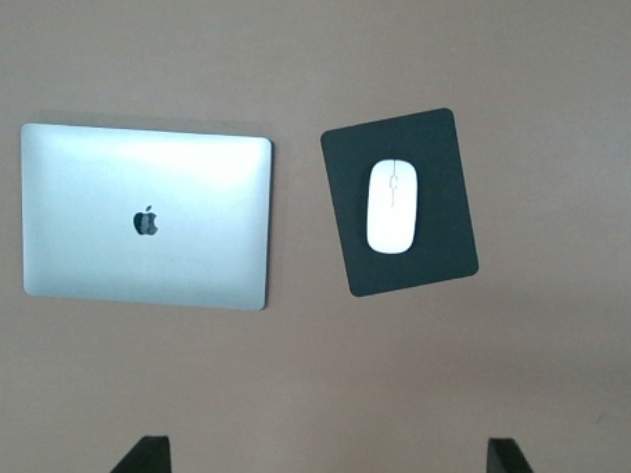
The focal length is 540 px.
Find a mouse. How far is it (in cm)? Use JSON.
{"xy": [391, 204], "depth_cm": 64.3}
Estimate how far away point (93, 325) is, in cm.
68.2
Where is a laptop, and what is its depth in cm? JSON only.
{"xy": [146, 217], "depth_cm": 65.7}
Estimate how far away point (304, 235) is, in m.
0.670
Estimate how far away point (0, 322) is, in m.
0.681
